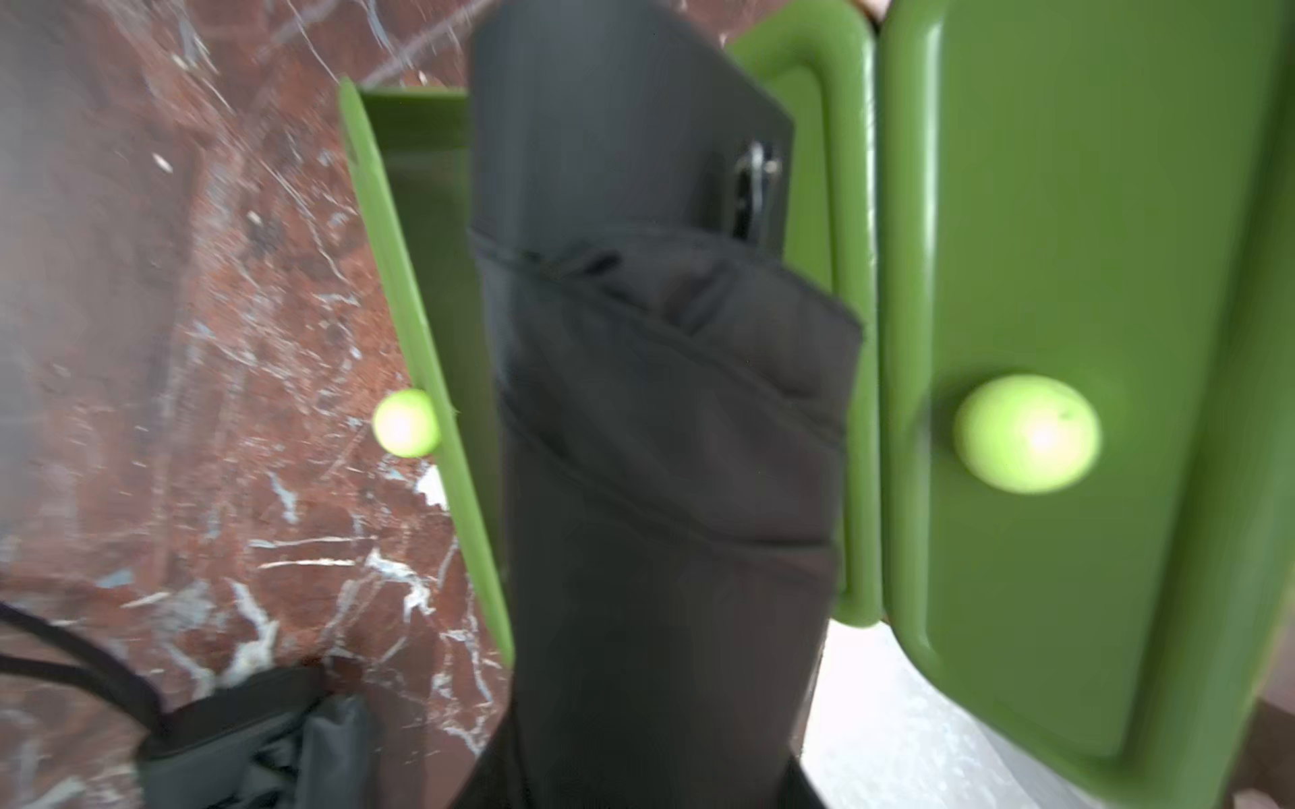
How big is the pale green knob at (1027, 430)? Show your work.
Real size ≈ 2.3 cm
Edge pixels: (1027, 375), (1027, 493)
Size in pixels = 493 - 375 = 118 px
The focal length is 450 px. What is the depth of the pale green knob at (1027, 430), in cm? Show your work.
Distance from the camera = focal length * real size / size in pixels = 450 * 2.3 / 118 = 8.8 cm
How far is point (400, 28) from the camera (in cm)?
17.8
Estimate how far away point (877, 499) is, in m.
0.148
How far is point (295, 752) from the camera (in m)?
0.165
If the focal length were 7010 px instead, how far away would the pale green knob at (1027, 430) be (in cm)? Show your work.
Distance from the camera = focal length * real size / size in pixels = 7010 * 2.3 / 118 = 136.6 cm
